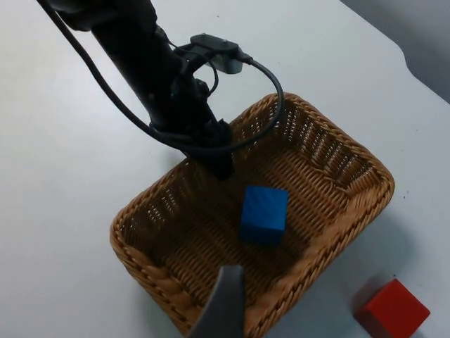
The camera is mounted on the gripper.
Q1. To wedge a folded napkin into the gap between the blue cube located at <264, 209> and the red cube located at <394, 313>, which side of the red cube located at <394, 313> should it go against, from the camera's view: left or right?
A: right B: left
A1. B: left

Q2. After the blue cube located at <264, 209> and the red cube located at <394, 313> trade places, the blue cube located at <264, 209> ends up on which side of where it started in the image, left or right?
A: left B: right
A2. B: right

